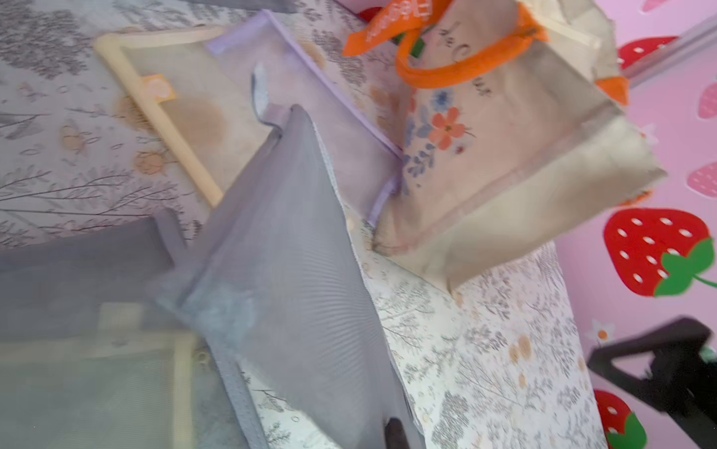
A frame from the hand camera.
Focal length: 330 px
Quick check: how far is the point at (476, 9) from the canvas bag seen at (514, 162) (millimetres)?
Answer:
roughly 127mm
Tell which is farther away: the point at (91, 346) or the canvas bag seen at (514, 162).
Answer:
the canvas bag seen at (514, 162)
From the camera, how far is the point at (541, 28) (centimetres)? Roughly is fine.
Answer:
roughly 24cm
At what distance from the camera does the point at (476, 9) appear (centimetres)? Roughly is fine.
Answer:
roughly 29cm
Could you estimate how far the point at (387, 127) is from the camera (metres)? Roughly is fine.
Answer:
roughly 0.46m
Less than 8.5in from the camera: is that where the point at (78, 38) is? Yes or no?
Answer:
no
